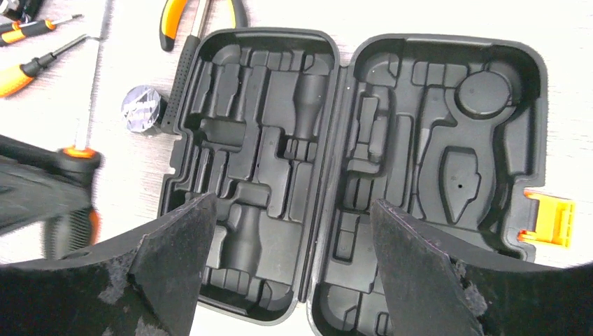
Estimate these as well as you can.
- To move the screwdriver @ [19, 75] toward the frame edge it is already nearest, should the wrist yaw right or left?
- right
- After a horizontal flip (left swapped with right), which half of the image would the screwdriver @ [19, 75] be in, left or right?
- right
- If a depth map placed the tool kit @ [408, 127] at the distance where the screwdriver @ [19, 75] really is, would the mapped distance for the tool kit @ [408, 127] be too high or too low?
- too high
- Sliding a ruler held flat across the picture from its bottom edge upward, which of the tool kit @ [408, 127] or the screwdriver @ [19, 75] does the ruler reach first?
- the tool kit
